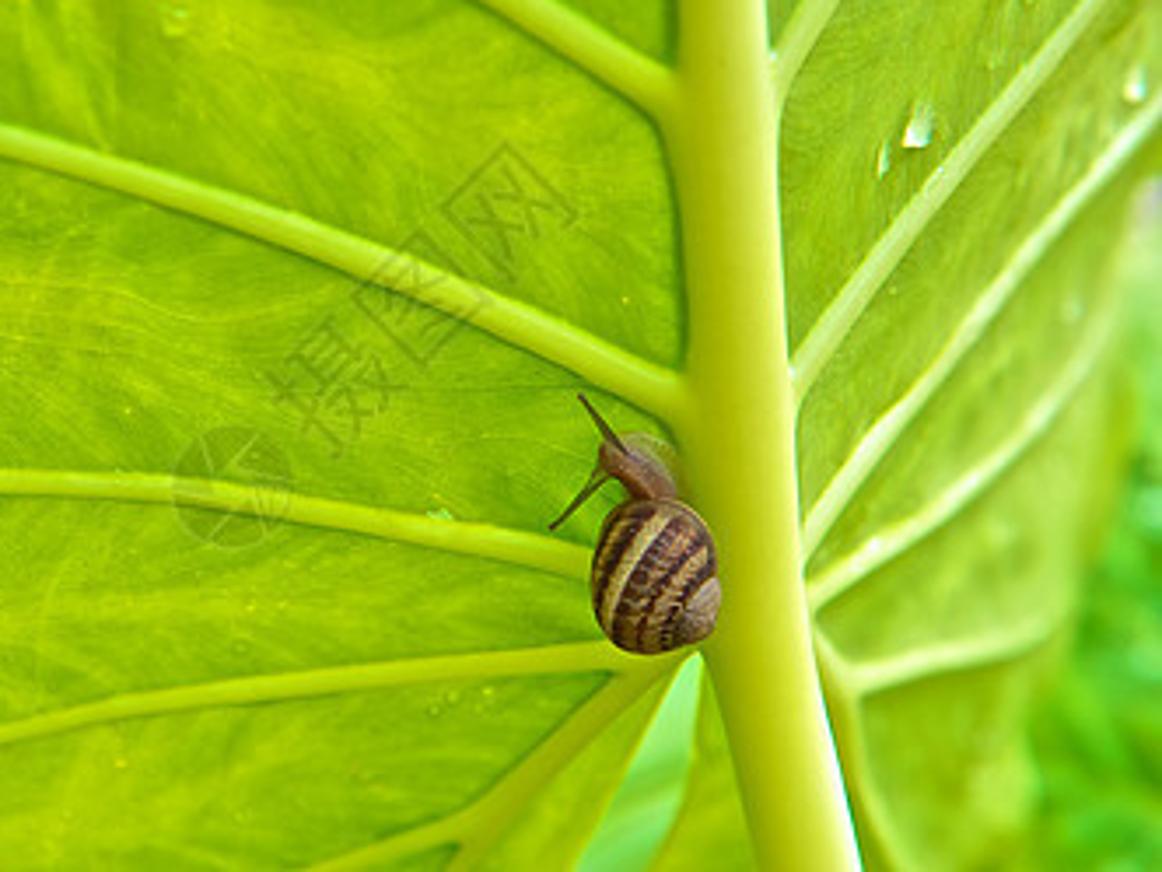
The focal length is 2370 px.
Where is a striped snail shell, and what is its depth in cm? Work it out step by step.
Location: (649, 551)
Opposite edges: (582, 397), (673, 649)
Apparent span = sqrt((673 - 582)^2 + (649 - 397)^2) = 268 px
Actual span ≈ 4.3 cm
Distance = focal length * actual span / apparent span = 2370 * 4.3 / 268 = 38.0 cm
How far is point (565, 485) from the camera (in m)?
0.395
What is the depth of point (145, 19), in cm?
34.8
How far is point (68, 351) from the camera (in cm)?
37.1
